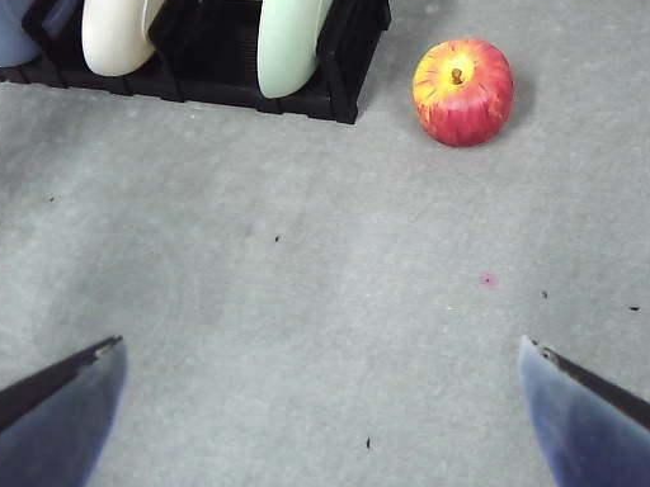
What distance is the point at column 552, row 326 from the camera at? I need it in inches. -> 14.2 in
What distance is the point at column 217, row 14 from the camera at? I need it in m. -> 0.545 m
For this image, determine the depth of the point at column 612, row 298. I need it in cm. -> 35.9 cm
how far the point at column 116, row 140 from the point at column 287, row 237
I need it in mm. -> 203 mm
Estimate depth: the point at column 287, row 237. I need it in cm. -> 43.4 cm
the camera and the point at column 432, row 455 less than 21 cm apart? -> no
